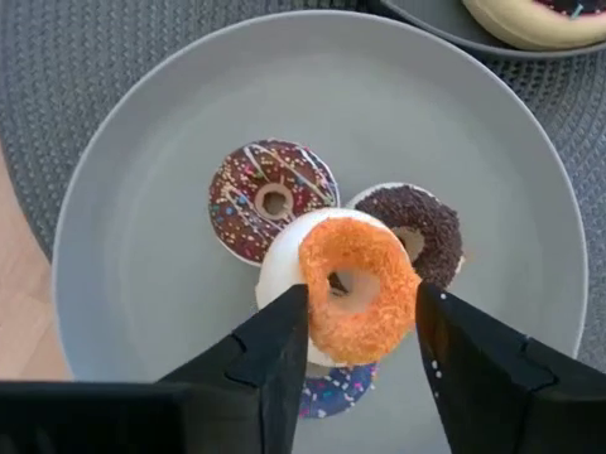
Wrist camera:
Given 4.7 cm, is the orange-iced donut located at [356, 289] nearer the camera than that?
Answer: No.
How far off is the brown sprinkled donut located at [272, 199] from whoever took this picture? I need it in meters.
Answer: 0.15 m.
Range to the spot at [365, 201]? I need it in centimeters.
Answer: 15 cm.
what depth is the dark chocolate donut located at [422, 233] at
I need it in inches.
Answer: 6 in.
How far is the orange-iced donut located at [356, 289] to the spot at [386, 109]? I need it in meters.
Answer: 0.09 m.
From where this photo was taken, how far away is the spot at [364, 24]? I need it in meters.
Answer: 0.16 m.
